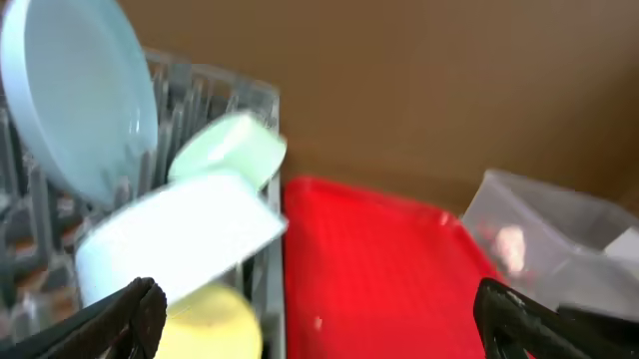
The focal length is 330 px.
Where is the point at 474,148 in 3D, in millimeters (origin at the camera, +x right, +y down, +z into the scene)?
(337, -70, 701)

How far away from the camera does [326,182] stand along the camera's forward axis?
48.6 cm

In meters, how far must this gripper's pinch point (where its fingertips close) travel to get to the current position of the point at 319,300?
0.232

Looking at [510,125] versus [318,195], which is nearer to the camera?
[318,195]

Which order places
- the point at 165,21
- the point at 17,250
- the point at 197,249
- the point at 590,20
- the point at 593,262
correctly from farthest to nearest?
the point at 590,20, the point at 165,21, the point at 593,262, the point at 17,250, the point at 197,249

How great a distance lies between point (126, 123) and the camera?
12.37 inches

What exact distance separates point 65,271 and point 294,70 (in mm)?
442

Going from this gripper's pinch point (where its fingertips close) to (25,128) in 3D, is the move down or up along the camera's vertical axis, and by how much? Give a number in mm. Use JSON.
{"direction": "up", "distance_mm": 66}

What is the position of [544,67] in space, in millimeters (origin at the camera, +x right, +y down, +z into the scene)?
(437, -220, 623)

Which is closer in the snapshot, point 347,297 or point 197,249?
point 197,249

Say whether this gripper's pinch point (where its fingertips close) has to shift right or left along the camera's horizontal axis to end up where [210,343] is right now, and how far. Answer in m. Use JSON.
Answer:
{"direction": "left", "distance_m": 0.046}

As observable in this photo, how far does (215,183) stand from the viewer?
19.0 centimetres

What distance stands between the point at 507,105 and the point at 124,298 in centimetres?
74.5

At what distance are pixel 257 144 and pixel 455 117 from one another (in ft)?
1.661

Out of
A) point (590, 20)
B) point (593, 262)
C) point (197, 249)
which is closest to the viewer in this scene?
point (197, 249)

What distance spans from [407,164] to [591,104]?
0.411 metres

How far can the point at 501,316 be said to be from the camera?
8.1 centimetres

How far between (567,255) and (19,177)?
570 mm

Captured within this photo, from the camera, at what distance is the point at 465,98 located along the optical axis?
0.636 m

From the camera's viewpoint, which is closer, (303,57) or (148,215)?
(148,215)

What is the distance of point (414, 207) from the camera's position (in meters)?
0.523

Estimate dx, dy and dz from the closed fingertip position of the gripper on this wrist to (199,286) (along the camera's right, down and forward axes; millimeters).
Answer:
(-54, 15, 52)

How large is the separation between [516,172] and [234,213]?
0.770 metres

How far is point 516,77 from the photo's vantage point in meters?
0.626

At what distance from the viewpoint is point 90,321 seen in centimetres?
6.7

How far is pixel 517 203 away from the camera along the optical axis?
43.6cm

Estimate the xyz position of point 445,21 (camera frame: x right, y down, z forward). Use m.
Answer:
(0.217, -0.274, 0.554)
